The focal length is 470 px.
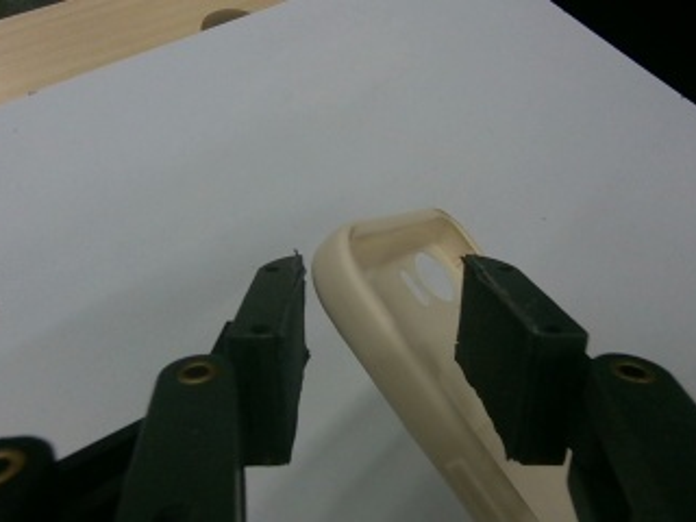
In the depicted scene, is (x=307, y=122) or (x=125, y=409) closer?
(x=125, y=409)

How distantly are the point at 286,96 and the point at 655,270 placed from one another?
255 millimetres

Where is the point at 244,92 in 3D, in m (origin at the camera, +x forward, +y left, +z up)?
(0.301, 0.066, 0.107)

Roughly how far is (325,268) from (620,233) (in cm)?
27.3

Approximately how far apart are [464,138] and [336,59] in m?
0.11

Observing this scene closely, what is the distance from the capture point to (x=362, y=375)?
224mm

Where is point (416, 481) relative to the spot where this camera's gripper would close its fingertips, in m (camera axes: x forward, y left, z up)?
(0.092, -0.021, -0.089)

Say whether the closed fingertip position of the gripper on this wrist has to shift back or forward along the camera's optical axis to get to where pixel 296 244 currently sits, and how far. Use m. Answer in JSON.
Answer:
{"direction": "forward", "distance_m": 0.140}

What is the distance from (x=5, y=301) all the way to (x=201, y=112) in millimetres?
148

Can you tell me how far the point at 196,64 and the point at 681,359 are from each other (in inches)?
13.41

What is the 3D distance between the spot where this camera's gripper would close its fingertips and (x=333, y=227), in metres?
0.15

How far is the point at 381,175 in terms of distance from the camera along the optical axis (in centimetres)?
28.7

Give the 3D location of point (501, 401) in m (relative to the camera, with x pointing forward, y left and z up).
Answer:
(0.083, -0.027, -0.025)

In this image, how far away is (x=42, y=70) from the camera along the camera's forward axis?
0.31m

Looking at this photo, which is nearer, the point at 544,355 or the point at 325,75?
the point at 544,355

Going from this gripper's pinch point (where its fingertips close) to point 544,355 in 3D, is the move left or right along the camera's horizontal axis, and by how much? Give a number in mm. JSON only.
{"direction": "right", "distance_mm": 21}

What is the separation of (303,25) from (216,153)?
0.14 metres

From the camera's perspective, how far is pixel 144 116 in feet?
0.91

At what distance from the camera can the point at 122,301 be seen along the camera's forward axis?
22.0 cm

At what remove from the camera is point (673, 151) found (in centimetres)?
34.4

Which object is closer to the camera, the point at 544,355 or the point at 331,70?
the point at 544,355

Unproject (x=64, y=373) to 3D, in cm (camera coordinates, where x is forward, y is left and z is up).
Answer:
(20.0, 12.1, -4.8)

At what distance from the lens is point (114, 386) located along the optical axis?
0.660 feet

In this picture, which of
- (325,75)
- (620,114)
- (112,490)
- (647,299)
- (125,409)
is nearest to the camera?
(112,490)

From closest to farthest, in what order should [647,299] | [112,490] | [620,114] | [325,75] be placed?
[112,490], [647,299], [325,75], [620,114]

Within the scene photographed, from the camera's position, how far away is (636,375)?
0.07 meters

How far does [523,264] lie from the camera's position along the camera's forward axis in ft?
0.90
